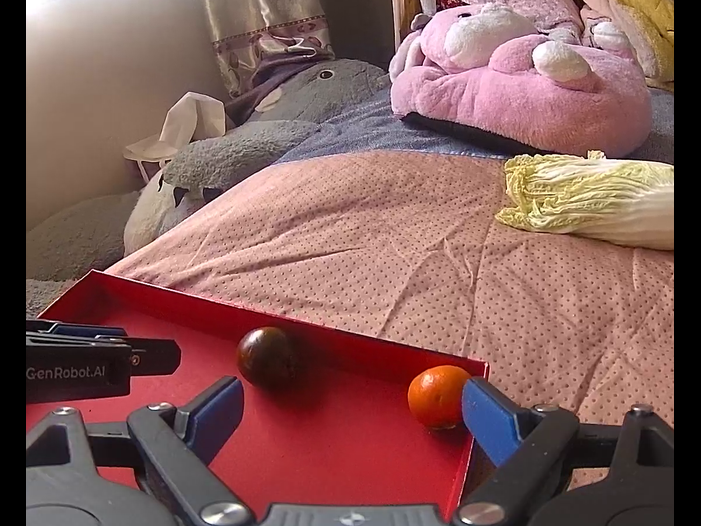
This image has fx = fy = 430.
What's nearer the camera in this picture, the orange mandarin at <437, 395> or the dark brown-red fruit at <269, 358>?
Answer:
orange mandarin
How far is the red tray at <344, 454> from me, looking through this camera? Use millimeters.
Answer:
227
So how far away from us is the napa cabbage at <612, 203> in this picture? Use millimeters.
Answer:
325
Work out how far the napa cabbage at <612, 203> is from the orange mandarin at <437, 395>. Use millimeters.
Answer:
241
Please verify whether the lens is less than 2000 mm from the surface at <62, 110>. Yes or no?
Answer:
yes
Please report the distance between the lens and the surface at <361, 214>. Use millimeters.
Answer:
427
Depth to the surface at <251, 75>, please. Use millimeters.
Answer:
1412
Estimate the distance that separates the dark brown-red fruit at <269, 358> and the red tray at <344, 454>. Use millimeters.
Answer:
73
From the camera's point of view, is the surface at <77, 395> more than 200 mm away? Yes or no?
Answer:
no
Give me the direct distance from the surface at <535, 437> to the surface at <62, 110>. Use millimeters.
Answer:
1331
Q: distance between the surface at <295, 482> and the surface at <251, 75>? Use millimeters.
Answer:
1463
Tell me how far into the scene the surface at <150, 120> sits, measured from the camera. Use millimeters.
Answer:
1257
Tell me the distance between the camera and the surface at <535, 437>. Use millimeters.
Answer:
79
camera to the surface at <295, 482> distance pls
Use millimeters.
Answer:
213
